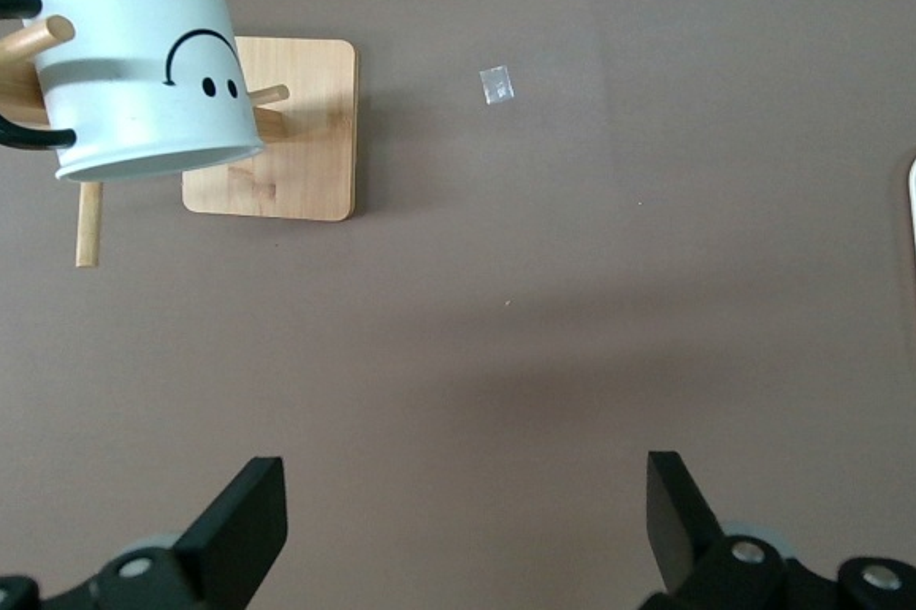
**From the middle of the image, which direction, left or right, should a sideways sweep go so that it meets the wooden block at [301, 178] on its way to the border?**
left

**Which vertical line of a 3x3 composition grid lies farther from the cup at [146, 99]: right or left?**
right

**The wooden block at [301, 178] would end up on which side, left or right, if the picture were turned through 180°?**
right

